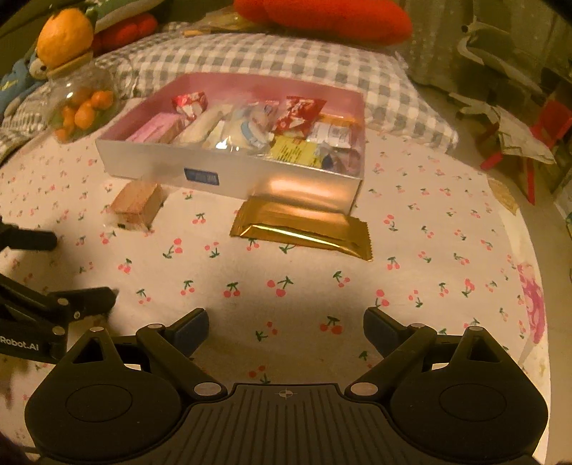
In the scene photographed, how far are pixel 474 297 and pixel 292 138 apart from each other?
0.722 ft

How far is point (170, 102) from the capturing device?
0.986ft

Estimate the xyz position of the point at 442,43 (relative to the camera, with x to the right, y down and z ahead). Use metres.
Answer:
(1.069, -1.393, 1.191)

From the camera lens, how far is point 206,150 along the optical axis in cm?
18.9

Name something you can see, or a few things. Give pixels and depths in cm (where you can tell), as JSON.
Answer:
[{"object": "clear-wrapped pastry", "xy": [138, 206]}, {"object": "gold foil packet", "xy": [304, 229], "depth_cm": 19.1}]

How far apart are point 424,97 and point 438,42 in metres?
0.489

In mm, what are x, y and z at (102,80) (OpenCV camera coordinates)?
(-289, -260, 281)

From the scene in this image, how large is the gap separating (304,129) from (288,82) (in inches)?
4.21

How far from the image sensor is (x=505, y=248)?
21.8 cm

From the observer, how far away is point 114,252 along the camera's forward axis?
18.2 cm

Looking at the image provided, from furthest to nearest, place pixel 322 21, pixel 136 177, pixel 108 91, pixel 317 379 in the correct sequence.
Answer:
1. pixel 322 21
2. pixel 108 91
3. pixel 136 177
4. pixel 317 379

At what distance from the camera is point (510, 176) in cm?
92.9

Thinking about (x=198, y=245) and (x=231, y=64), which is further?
(x=231, y=64)

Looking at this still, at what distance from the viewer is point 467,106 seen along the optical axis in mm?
1301

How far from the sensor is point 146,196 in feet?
0.633

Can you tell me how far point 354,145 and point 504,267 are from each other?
203 mm

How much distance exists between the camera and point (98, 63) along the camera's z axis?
380mm
